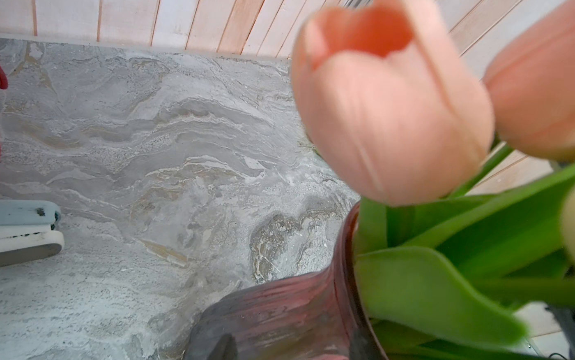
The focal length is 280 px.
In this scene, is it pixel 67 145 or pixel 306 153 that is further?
pixel 306 153

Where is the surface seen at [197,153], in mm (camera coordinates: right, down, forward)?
(-120, -33, 374)

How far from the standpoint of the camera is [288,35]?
2.071ft

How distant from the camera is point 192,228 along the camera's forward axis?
1.037 ft

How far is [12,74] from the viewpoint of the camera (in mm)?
297

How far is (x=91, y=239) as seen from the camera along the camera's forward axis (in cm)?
25.7

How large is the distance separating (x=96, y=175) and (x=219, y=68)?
0.286 meters

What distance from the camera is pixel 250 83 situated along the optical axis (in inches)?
20.80

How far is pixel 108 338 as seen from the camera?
0.227m

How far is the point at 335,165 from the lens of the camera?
0.064 m

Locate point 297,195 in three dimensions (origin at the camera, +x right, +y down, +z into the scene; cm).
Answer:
(1.7, 2.3, 44.0)

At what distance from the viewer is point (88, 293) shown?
235 mm

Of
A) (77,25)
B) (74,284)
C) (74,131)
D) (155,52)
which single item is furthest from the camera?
(155,52)

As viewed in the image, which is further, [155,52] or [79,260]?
[155,52]

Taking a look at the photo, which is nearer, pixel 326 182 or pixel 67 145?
pixel 67 145

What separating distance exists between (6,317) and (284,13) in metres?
0.587

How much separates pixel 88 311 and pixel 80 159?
143 millimetres

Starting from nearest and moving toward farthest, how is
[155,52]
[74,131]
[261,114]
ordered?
[74,131] < [155,52] < [261,114]

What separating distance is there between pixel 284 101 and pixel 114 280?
420 millimetres

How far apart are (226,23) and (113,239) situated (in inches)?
15.65

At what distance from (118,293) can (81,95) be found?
0.220m

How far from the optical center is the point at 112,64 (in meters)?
0.374

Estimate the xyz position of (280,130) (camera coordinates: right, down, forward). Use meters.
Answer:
(-0.012, -0.085, 0.507)
